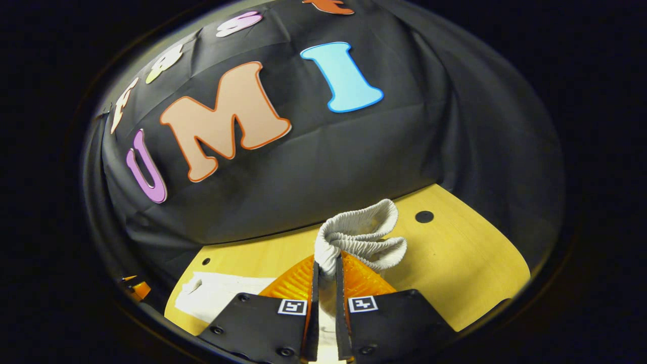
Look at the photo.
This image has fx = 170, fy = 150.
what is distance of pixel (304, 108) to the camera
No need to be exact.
16 inches

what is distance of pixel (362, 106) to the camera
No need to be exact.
16 inches

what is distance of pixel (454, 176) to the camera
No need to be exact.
21 inches

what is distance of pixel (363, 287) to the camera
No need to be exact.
3 inches

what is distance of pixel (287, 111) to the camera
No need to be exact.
15 inches

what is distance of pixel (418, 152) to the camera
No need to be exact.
19 inches

